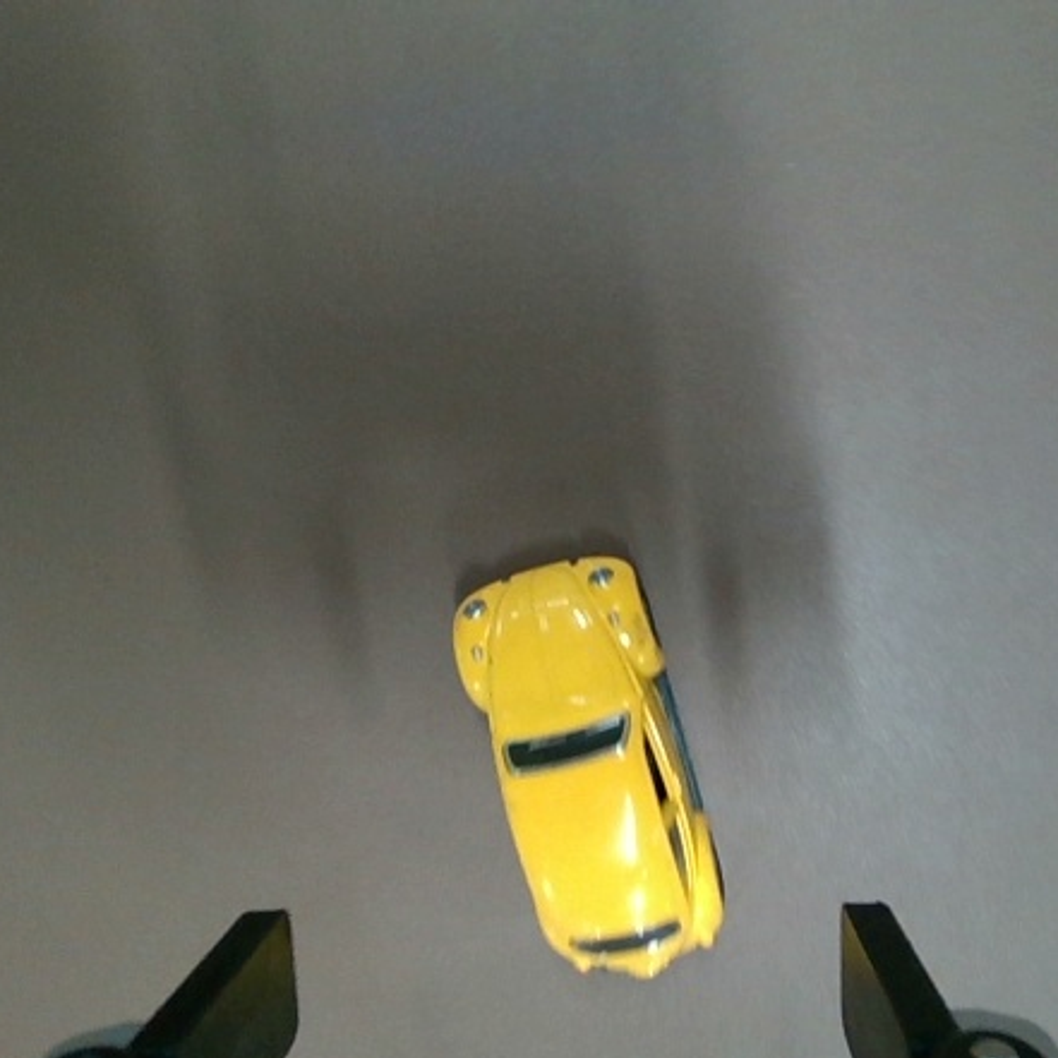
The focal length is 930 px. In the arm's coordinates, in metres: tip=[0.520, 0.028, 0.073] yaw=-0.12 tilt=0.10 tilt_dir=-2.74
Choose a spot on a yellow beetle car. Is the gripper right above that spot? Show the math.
Yellow beetle car: pixel (591, 761)
Where the gripper would land: (592, 836)
Error right in the image: about 0.000 m
Error up in the image: about 0.017 m
Image right, in the arm's axes = (cos(yaw), sin(yaw)) = (cos(-0.12), sin(-0.12)) = (0.993, -0.120)
Image up, in the arm's axes = (-sin(yaw), cos(yaw)) = (0.120, 0.993)
Move = error right * image right + error up * image up = 0.000 * (0.993, -0.120) + 0.017 * (0.120, 0.993) = (0.002, 0.017) m
Target = tip + move = (0.520, 0.028) + (0.002, 0.017) = (0.522, 0.045) m
Length of the move = sqrt(0.002^2 + 0.017^2) = 0.017 m
Lined up (within 0.02 m)? 0.017 < 0.02, so yes
